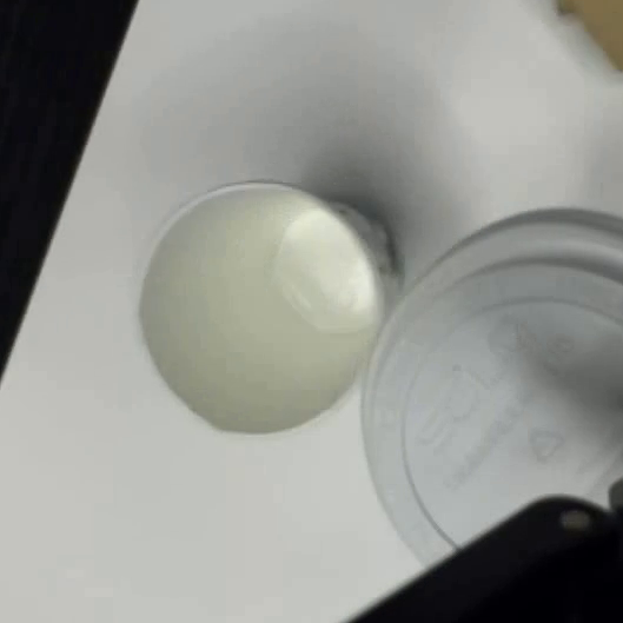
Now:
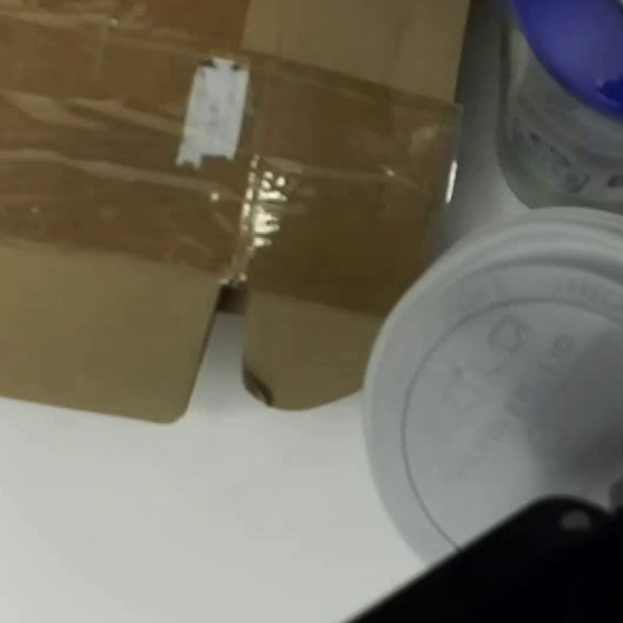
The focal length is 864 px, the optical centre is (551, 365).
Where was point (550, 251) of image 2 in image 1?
moved
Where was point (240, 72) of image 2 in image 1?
out of view
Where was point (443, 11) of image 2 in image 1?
out of view
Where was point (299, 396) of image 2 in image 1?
out of view
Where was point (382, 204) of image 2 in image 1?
out of view
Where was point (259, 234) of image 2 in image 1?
out of view
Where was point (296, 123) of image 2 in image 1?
out of view
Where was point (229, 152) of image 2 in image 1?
out of view
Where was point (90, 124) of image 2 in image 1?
out of view
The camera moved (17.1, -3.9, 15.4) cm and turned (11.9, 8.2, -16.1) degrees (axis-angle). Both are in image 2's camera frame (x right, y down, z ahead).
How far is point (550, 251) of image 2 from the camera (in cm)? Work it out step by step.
Match in image 1: it moved, so can't triangulate
Depth by eye ≈ 17.3 cm
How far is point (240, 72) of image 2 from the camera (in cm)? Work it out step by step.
Match in image 1: out of view, so can't triangulate
Depth by eye ≈ 19.7 cm
